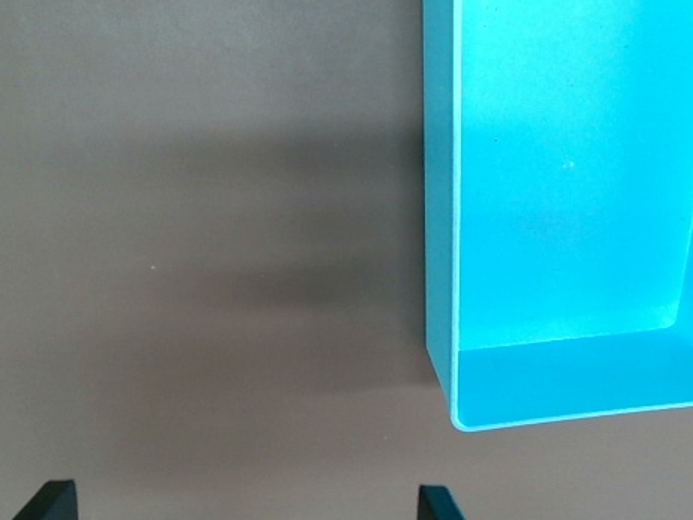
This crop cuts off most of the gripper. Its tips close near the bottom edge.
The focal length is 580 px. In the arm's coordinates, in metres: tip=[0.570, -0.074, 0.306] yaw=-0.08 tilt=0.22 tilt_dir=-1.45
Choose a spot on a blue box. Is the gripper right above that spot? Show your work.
Blue box: at (574, 152)
Going straight down, the gripper lands at: (254, 236)
Error right in the image ≈ 0.249 m
Error up in the image ≈ 0.061 m
Image right, in the arm's axes = (cos(yaw), sin(yaw)) = (cos(-0.08), sin(-0.08)) = (0.997, -0.080)
Image up, in the arm's axes = (-sin(yaw), cos(yaw)) = (0.080, 0.997)
Move = error right × image right + error up × image up = 0.249 × (0.997, -0.080) + 0.061 × (0.080, 0.997) = (0.253, 0.041) m
Target = tip + move = (0.570, -0.074) + (0.253, 0.041) = (0.823, -0.033) m
Length of the move = √(0.253² + 0.041²) = 0.256 m
Lined up (within 0.02 m)? 0.256 ≥ 0.02, so no
